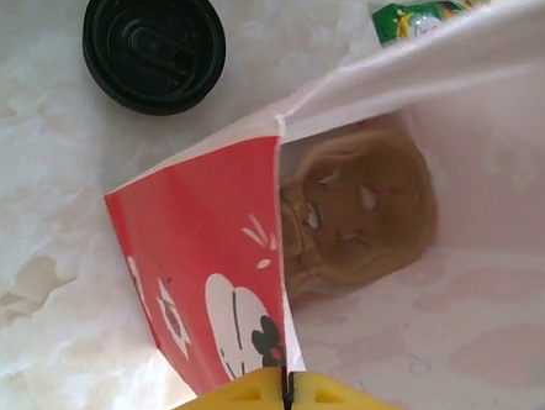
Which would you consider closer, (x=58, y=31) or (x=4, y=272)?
(x=4, y=272)

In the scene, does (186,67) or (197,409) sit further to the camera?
(186,67)

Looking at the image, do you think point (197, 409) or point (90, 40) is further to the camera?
point (90, 40)

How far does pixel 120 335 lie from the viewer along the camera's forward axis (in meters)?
0.318

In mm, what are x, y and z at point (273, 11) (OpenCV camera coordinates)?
(1, -154, 391)

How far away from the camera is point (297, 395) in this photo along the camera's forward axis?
7.9 cm

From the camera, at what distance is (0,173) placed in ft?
0.998

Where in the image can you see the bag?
(355,209)

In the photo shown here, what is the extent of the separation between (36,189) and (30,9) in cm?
11.9

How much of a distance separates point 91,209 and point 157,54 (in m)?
0.111

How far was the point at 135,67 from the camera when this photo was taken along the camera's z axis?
32.3 cm

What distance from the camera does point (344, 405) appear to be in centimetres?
7.5

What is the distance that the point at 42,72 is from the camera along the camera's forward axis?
321mm

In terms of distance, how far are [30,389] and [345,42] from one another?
1.141ft

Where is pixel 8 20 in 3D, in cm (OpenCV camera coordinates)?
(-17.0, -11.8, 31.7)

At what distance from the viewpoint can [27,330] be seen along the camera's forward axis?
29.9 cm

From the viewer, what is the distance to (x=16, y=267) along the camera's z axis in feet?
0.987

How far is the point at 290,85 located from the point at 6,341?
0.267 metres
